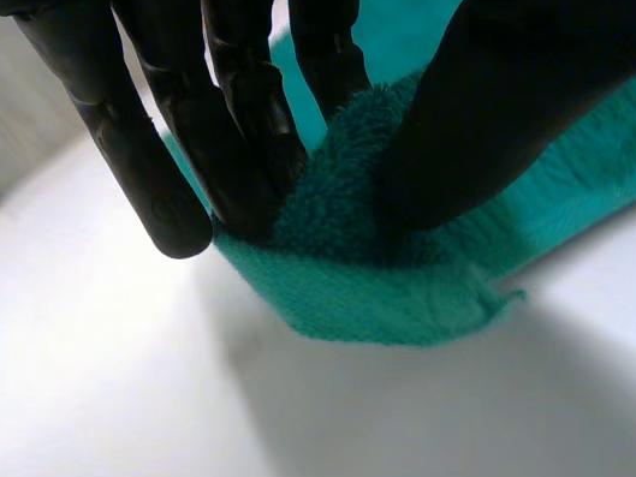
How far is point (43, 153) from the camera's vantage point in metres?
0.640

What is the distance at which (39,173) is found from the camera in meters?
0.625

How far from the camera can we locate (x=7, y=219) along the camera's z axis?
543 millimetres

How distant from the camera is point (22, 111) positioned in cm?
60.8

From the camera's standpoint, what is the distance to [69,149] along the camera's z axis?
634 millimetres

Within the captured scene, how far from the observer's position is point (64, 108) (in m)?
0.625

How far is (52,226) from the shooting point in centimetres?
44.3
